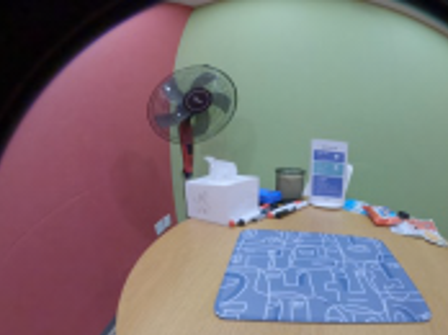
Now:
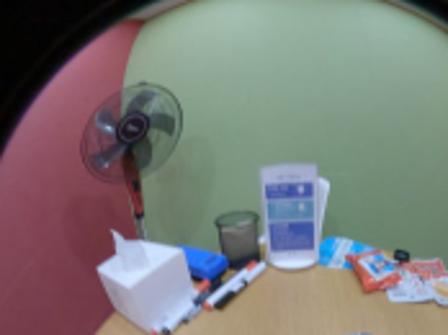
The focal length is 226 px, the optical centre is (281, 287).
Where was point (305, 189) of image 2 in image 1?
[339, 156]
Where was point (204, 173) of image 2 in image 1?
[245, 150]
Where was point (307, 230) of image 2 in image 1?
[338, 183]
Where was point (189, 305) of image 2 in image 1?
[257, 212]
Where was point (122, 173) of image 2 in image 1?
[179, 136]
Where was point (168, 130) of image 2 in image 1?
[224, 107]
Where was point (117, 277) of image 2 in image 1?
[209, 182]
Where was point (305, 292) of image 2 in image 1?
[334, 219]
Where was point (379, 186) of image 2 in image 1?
[394, 178]
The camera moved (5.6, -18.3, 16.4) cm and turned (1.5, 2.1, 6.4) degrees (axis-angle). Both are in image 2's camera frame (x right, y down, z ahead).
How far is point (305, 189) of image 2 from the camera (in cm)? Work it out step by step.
Same point in image 1: (339, 156)
Lens distortion: too large to triangulate
Depth by eye ≈ 37.8 cm
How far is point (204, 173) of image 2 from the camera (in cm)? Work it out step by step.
Same point in image 1: (245, 150)
Lens distortion: too large to triangulate
Depth by eye ≈ 108.1 cm
